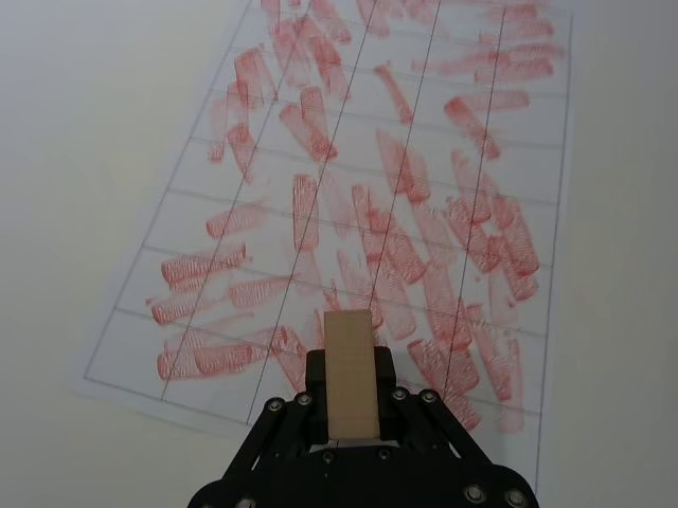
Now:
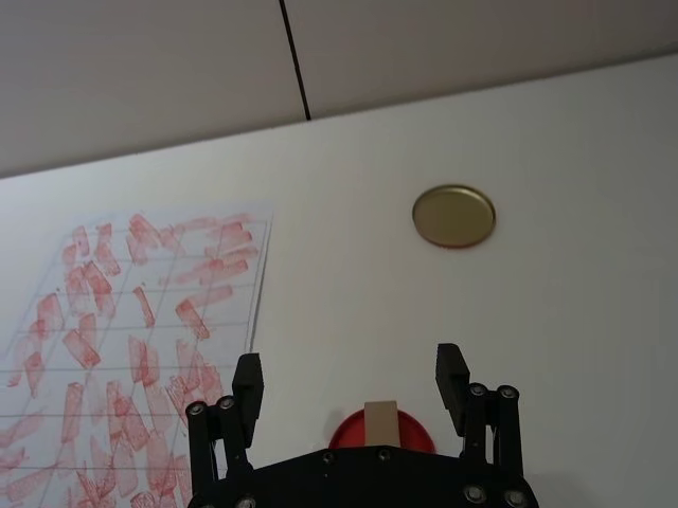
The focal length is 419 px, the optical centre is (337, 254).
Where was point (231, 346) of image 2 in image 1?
[537, 176]
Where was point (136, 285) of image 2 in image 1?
[377, 62]
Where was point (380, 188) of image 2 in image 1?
out of view
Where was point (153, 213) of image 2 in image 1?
out of view
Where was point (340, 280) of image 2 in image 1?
out of view
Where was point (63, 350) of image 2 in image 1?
[280, 129]
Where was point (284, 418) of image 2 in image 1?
[625, 289]
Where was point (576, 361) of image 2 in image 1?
out of view
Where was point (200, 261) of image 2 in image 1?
[474, 50]
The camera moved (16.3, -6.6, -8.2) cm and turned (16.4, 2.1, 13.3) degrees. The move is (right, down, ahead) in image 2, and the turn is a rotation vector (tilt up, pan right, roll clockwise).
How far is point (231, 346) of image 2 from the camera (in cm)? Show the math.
Same point in image 1: (537, 176)
Lens distortion: small
Corrected for the turn = (537, 176) rotated by (-16.4, -2.1, -13.3) degrees = (505, 256)
Disparity in x = 505 - 231 = 274 px
Pixels from centre = 505 - 337 = 168 px
Depth = (focal length * move right - pixels from centre * move ahead) / disparity = (419 * 16.3 - 168 * (-8.2)) / 274 = (6829.7 - (-1377.6)) / 274 = 8207.3 / 274 = 30.0 cm
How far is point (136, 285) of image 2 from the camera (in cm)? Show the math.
Same point in image 1: (377, 62)
Lens distortion: small
Corrected for the turn = (377, 62) rotated by (-16.4, -2.1, -13.3) degrees = (331, 191)
Disparity in x = 331 - 136 = 195 px
Pixels from centre = 331 - 337 = -6 px
Depth = (focal length * move right - pixels from centre * move ahead) / disparity = (419 * 16.3 - (-6) * (-8.2)) / 195 = (6829.7 - 49.2) / 195 = 6780.5 / 195 = 34.8 cm
